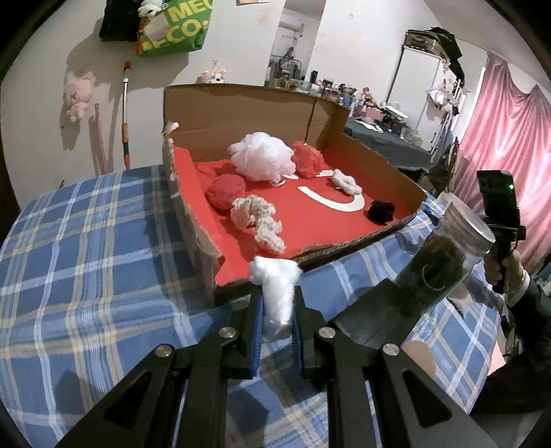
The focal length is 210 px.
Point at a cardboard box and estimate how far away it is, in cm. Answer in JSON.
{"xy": [241, 103], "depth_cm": 29.1}
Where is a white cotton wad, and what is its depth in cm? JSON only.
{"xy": [276, 289], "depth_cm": 11.1}
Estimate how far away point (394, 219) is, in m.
0.328
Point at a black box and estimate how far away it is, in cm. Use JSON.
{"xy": [372, 317], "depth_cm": 10.8}
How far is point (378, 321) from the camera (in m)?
0.107
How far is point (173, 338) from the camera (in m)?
0.130
